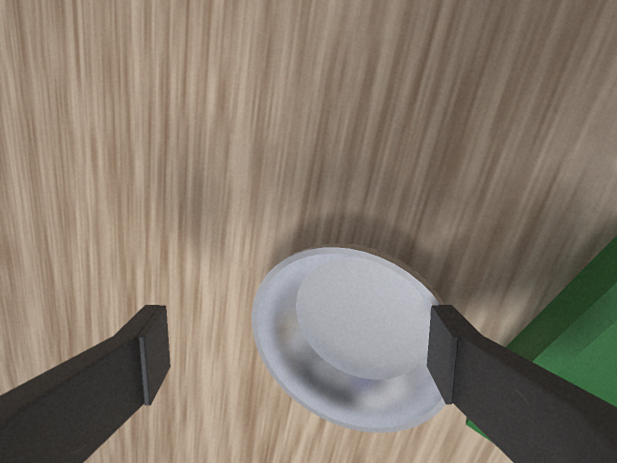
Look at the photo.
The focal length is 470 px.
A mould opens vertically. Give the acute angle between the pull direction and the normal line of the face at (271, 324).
Around 64°.
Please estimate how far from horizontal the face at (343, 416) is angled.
Around 79°.
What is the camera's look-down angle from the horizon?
Around 58°.
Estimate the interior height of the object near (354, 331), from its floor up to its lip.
Around 1.8 centimeters.
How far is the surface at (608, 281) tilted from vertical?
Around 0°.
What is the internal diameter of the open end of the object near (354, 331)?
Around 7.7 centimeters.
